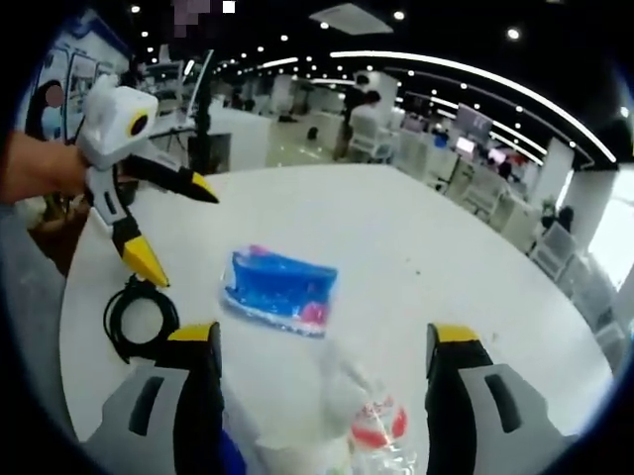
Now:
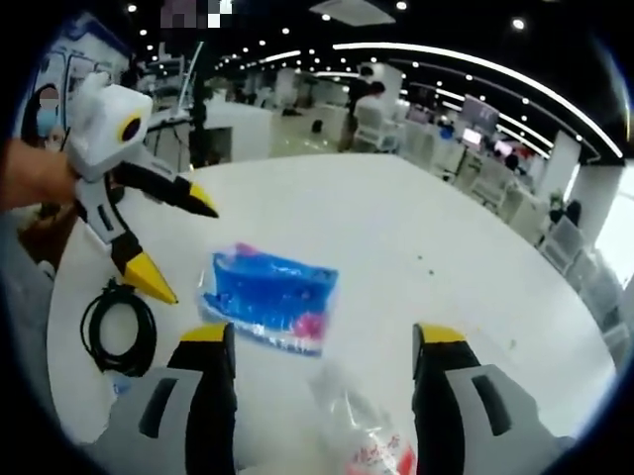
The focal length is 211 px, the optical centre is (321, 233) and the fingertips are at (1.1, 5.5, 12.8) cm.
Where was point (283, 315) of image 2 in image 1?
[292, 304]
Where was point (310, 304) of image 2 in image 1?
[315, 296]
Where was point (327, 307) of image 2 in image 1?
[329, 298]
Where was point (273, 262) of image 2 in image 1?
[282, 261]
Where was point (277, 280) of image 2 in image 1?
[286, 275]
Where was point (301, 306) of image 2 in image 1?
[307, 297]
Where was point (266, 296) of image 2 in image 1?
[277, 289]
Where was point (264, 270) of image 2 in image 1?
[275, 267]
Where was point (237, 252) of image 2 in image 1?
[250, 252]
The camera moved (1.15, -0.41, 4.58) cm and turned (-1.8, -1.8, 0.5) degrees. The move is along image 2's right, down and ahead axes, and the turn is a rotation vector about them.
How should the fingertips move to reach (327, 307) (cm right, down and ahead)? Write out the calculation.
Match in image 1: (329, 298)
Lens distortion: small
With the camera's turn undone = (329, 298) rotated by (1.8, 1.8, -0.5) degrees = (336, 291)
Disparity in y = 291 - 307 = -16 px
Pixels from centre = 291 - 233 = 58 px
Depth = (focal length * move down - pixels from centre * move ahead) / disparity = (211 * (-0.41) - 58 * 4.58) / (-16) = (-86.51 - 265.64) / (-16) = -352.15 / (-16) = 22.0 cm
Right of the camera ~ 0.7 cm
Down from the camera ~ 8.0 cm
Offset = (right, down, depth) - fingertips = (0.7, 8.0, 22.0) - (1.1, 5.5, 12.8) = (-0.4, 2.5, 9.2) cm
Would the fingertips close on that exact spot? no
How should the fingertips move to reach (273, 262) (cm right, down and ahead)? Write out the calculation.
Match in image 1: (282, 261)
Lens distortion: small
With the camera's turn undone = (282, 261) rotated by (1.8, 1.8, -0.5) degrees = (289, 254)
Disparity in x = 289 - 273 = 16 px
Pixels from centre = 289 - 321 = -32 px
Depth = (focal length * move right - pixels from centre * move ahead) / disparity = (211 * 1.15 - (-32) * 4.58) / 16 = (242.65 - (-146.56)) / 16 = 389.21 / 16 = 24.3 cm
Right of the camera = (x - centre x) * depth / focal length = (273 - 321) * 24.3 / 211 = -5.5 cm
Down from the camera = (y - centre y) * depth / focal length = (262 - 233) * 24.3 / 211 = 3.3 cm
Offset = (right, down, depth) - fingertips = (-5.5, 3.3, 24.3) - (1.1, 5.5, 12.8) = (-6.6, -2.2, 11.5) cm
Would the fingertips close on that exact spot? no
